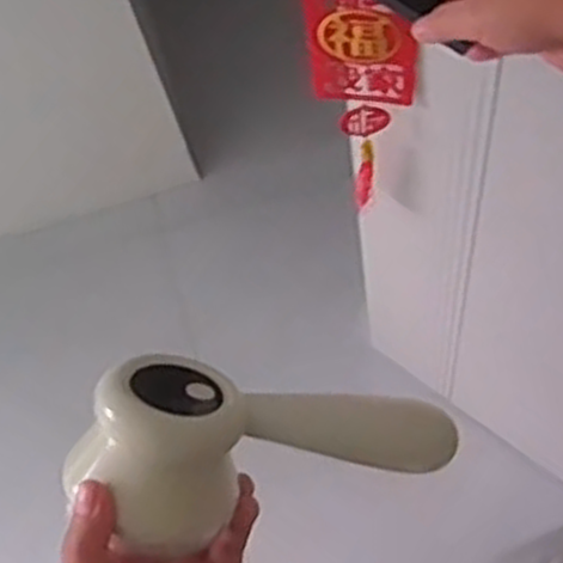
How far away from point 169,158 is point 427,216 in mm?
723

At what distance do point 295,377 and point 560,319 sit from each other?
51.3cm

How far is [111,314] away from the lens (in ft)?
5.433

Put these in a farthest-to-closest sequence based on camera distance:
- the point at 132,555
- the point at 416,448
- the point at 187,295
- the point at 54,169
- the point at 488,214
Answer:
the point at 187,295 > the point at 54,169 > the point at 488,214 > the point at 416,448 > the point at 132,555

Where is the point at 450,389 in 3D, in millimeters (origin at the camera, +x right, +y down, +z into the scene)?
(251, 160, 1419)

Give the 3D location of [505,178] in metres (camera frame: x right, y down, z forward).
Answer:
(0.309, -0.142, 1.298)

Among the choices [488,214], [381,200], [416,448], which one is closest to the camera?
[416,448]

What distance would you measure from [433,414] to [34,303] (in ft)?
4.126

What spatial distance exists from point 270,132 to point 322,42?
895mm

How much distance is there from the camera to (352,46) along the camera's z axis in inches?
28.48

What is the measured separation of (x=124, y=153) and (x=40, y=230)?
192 mm

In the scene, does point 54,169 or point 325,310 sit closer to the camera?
point 54,169

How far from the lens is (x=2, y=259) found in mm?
1575

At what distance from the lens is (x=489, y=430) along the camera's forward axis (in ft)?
4.719

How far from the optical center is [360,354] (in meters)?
1.706

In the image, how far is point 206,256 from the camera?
166.4cm

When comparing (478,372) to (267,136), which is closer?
(478,372)

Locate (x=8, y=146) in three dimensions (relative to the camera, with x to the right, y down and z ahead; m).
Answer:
(-0.405, -0.202, 1.441)

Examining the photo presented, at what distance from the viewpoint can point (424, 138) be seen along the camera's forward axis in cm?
84.5

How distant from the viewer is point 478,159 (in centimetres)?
83.1

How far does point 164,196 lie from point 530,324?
2.143 feet

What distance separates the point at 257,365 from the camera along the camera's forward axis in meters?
1.692

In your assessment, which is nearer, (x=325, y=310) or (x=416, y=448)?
(x=416, y=448)
